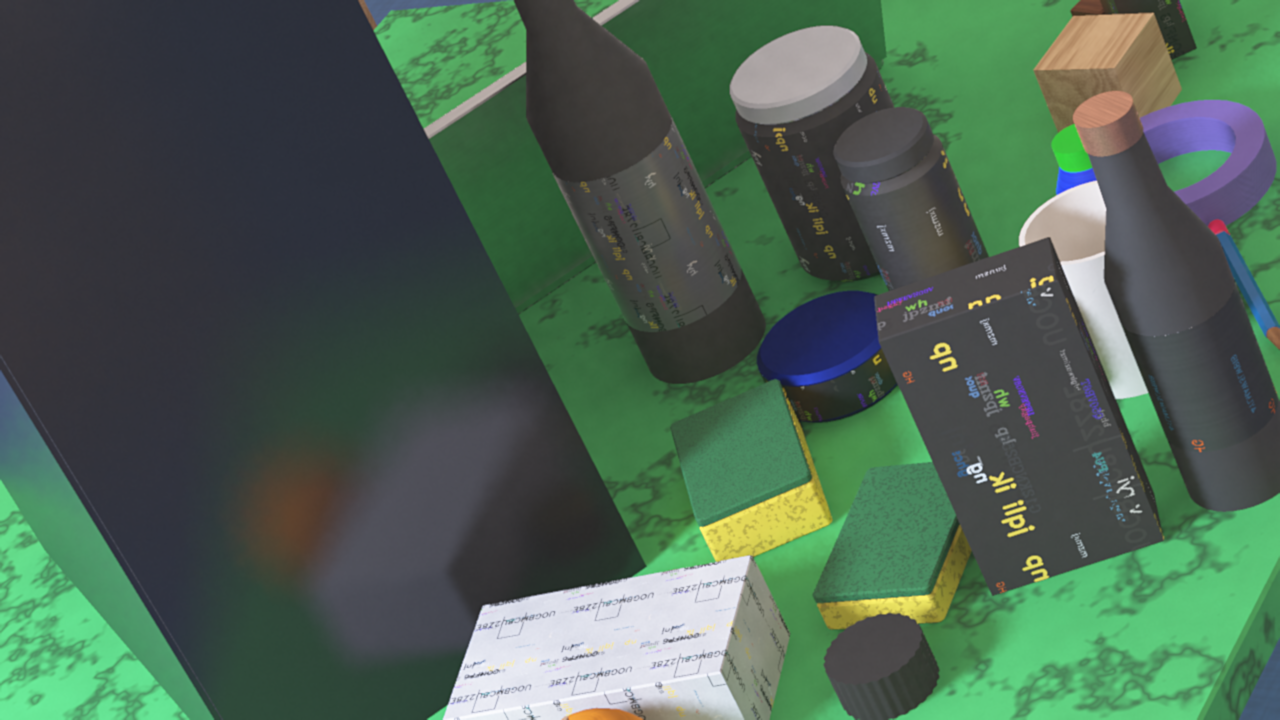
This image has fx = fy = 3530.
Query: What's the camera's distance to the cap near (881, 667)?
Result: 1.76 meters
Query: i need the depth for the spot at (168, 695)
Result: 2.04 meters
Query: Length of the straight line joining the can near (828, 357) and the sponge near (894, 550)?
Result: 0.18 meters
Query: the depth at the jar near (906, 197)?
Result: 1.98 meters
Query: From the camera's point of view, is the spot at (771, 108) or the spot at (1022, 435) farther away?
Result: The spot at (771, 108)
Query: How far does the sponge near (894, 550) lie from the point of view of this shot?
Result: 1.84 meters
Query: Let me know the depth of the can near (828, 357).
Result: 1.99 meters
Query: Estimate the distance from the camera to the spot at (1017, 344).
Result: 1.73 meters
